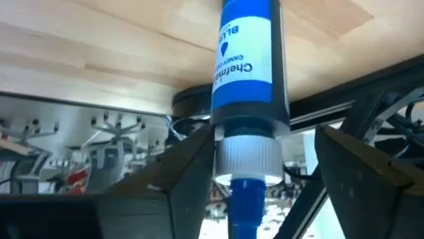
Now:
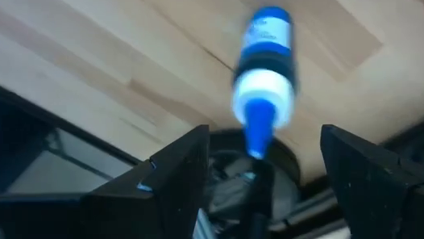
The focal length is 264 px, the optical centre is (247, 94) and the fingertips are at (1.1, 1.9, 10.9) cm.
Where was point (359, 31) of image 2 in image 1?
[349, 9]
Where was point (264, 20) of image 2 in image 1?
[237, 24]
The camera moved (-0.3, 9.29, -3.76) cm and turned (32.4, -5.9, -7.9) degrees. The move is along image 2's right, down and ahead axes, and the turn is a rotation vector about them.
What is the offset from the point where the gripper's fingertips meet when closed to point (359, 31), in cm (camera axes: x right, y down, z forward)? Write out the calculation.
Same point in image 1: (349, 9)
Lens distortion: small
Without the rotation = (349, 9) rotated by (-32.4, 5.9, 7.9) degrees = (382, 180)
Disparity in y = 180 - 31 = 149 px
Pixels from centre = 180 - 94 = 86 px
Depth = (focal length * move down - pixels from centre * move ahead) / disparity = (264 * 9.29 - 86 * (-3.76)) / 149 = (2452.56 - (-323.36)) / 149 = 2775.92 / 149 = 18.6 cm
Right of the camera = (x - centre x) * depth / focal length = (359 - 247) * 18.6 / 264 = 7.9 cm
Down from the camera = (y - centre y) * depth / focal length = (31 - 94) * 18.6 / 264 = -4.4 cm
From the fingertips = (right, down, depth) - fingertips = (7.9, -4.4, 18.6) - (1.1, 1.9, 10.9) = (6.8, -6.3, 7.7) cm
If I closed now, would that point be between the fingertips? no
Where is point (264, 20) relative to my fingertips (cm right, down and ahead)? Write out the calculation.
Same point in image 1: (237, 24)
Lens distortion: small
Without the rotation = (237, 24) rotated by (-32.4, 5.9, 7.9) degrees = (264, 178)
Disparity in y = 178 - 20 = 158 px
Pixels from centre = 178 - 94 = 84 px
Depth = (focal length * move down - pixels from centre * move ahead) / disparity = (264 * 9.29 - 84 * (-3.76)) / 158 = (2452.56 - (-315.84)) / 158 = 2768.4 / 158 = 17.5 cm
Right of the camera = (x - centre x) * depth / focal length = (264 - 247) * 17.5 / 264 = 1.1 cm
Down from the camera = (y - centre y) * depth / focal length = (20 - 94) * 17.5 / 264 = -4.9 cm
From the fingertips = (right, down, depth) - fingertips = (1.1, -4.9, 17.5) - (1.1, 1.9, 10.9) = (0.0, -6.8, 6.6) cm
If I closed now, would that point be between the fingertips? no
